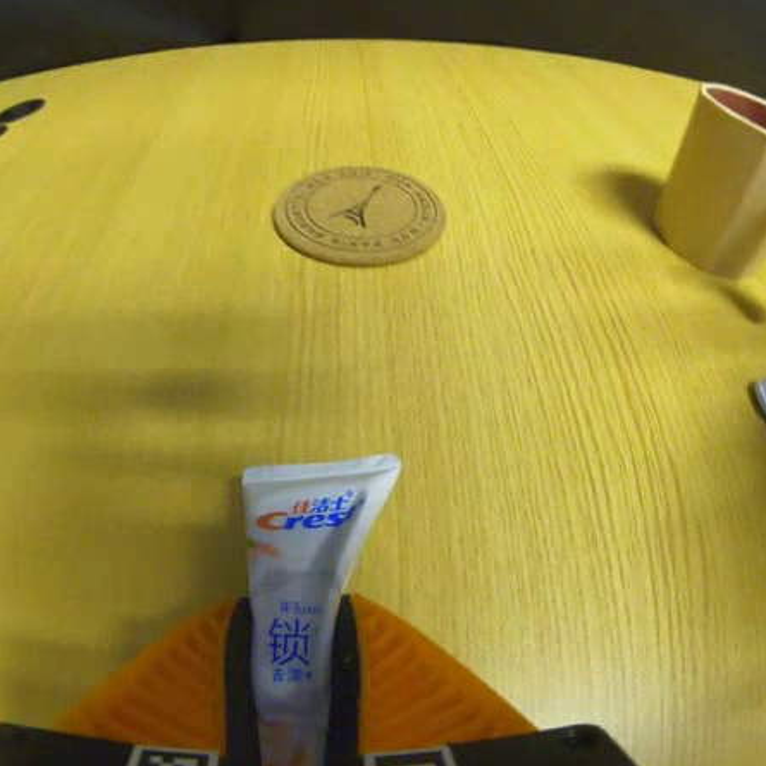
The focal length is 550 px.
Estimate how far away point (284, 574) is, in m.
0.14
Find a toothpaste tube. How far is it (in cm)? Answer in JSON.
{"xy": [312, 503], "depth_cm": 15.0}
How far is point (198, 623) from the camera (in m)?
0.12
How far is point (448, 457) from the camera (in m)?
0.19
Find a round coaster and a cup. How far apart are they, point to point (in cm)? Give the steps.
Round coaster: at (358, 214), depth ≈ 28.3 cm
Cup: at (749, 167), depth ≈ 18.3 cm
Offset across the image ≈ 18.7 cm
Depth offset = 28.3 - 18.3 = 10.0 cm
Total distance = sqrt(offset across the image^2 + depth offset^2) = sqrt(18.7^2 + 10.0^2) = 21.2 cm
